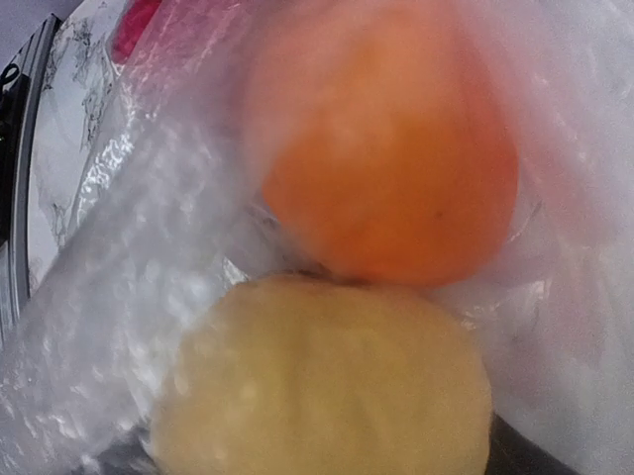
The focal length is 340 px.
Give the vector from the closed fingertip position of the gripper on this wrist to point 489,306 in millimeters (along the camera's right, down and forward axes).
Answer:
(57, -29, 4)

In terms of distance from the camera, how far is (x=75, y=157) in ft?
0.597

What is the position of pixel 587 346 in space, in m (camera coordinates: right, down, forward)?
(0.093, 0.037, 0.083)

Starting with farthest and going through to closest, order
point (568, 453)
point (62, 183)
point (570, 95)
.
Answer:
point (62, 183)
point (570, 95)
point (568, 453)

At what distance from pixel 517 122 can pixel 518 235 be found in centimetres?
4.2

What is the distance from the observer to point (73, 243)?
0.157 meters

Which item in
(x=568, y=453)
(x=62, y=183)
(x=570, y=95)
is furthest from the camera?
(x=62, y=183)

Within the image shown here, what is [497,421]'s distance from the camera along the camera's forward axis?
8.8 centimetres

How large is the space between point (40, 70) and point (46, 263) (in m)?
0.238

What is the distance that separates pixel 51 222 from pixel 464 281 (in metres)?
0.232

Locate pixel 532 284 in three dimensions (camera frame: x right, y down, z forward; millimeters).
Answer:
(73, 16, 94)

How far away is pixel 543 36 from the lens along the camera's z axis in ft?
0.345

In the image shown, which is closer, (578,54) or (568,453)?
(568,453)

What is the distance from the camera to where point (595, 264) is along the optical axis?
87 mm

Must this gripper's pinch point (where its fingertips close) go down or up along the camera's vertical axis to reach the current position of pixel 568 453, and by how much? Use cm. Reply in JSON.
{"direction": "down", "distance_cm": 2.3}

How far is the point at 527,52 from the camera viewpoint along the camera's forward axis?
0.106m

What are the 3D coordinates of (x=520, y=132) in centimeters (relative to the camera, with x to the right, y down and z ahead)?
(7.7, -3.7, 10.3)

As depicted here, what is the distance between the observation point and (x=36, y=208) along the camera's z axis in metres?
0.190

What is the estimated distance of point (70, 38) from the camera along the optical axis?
0.239 meters

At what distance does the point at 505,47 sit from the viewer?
10.9 centimetres

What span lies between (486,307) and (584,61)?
0.113 m

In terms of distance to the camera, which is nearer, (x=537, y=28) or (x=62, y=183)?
(x=537, y=28)

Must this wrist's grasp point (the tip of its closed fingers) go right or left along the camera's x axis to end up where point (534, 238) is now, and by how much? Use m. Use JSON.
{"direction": "right", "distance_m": 0.074}

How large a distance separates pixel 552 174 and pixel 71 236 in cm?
23.2

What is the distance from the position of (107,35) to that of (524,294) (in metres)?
0.314

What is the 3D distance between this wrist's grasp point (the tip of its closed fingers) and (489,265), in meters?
0.071
